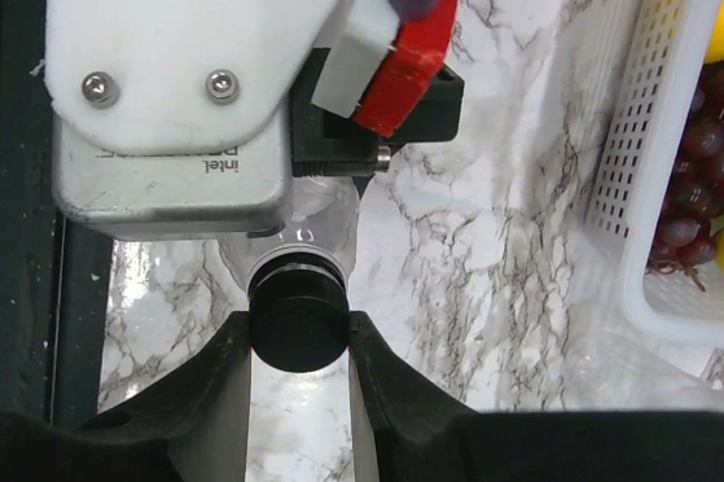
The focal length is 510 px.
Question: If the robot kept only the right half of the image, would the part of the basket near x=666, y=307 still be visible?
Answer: yes

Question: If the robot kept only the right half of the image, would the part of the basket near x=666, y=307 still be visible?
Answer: yes

